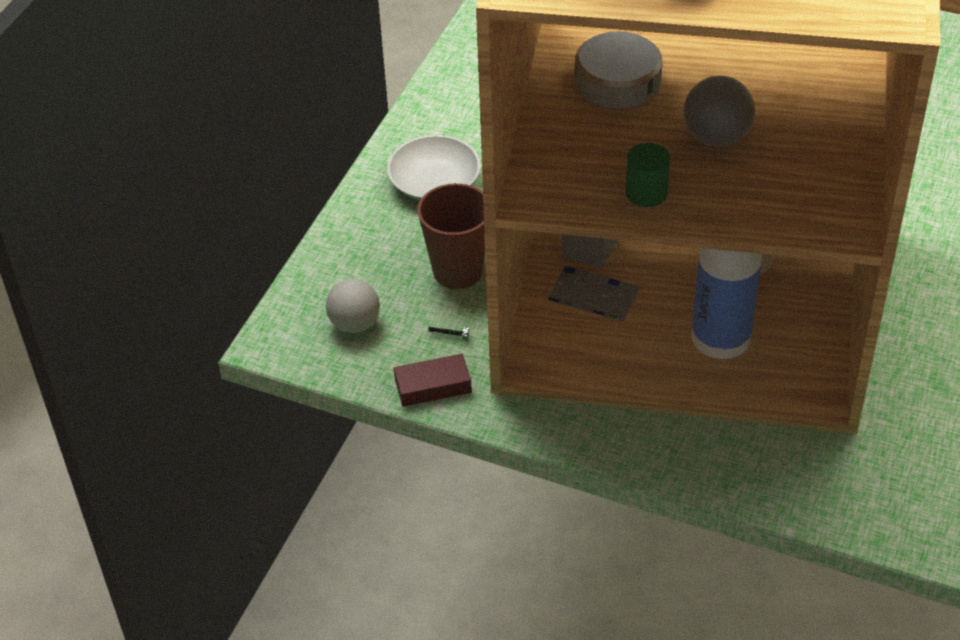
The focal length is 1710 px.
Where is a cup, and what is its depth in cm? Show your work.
Location: (457, 249)
Opposite edges: (449, 184), (453, 288)
Size in pixels = √((453 − 449)² + (288 − 184)²) = 104 px
Actual size ≈ 11.1 cm
Distance = focal length × actual size ÷ size in pixels = 1710 × 11.1 ÷ 104 = 182.5 cm
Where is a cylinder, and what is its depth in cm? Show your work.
Location: (647, 174)
Opposite edges: (648, 143), (648, 206)
Size in pixels = 206 − 143 = 63 px
Actual size ≈ 5.7 cm
Distance = focal length × actual size ÷ size in pixels = 1710 × 5.7 ÷ 63 = 154.7 cm
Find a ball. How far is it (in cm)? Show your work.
Location: (352, 306)
Opposite edges: (326, 306), (379, 306)
Size in pixels = 379 − 326 = 53 px
Actual size ≈ 5.5 cm
Distance = focal length × actual size ÷ size in pixels = 1710 × 5.5 ÷ 53 = 177.5 cm
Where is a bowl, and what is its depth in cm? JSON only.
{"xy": [432, 164], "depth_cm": 197.7}
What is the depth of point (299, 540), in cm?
277.5
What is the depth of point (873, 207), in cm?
155.9
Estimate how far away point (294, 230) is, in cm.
246.6
